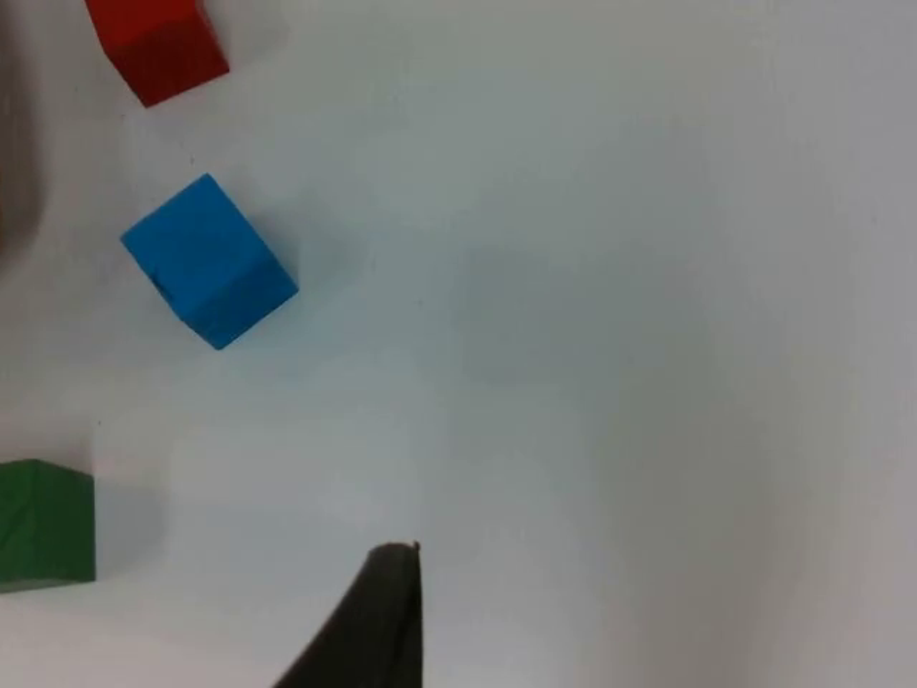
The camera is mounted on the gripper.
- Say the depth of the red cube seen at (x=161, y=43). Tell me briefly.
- 42.3 centimetres or so.
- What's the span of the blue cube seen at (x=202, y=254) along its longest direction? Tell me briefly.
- Around 6.7 centimetres, longest side.
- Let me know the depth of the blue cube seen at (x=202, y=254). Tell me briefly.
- About 38.0 centimetres.
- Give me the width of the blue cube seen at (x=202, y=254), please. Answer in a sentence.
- I'd say 4.7 centimetres.
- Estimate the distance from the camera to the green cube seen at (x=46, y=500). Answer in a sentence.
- It's about 36.5 centimetres away.
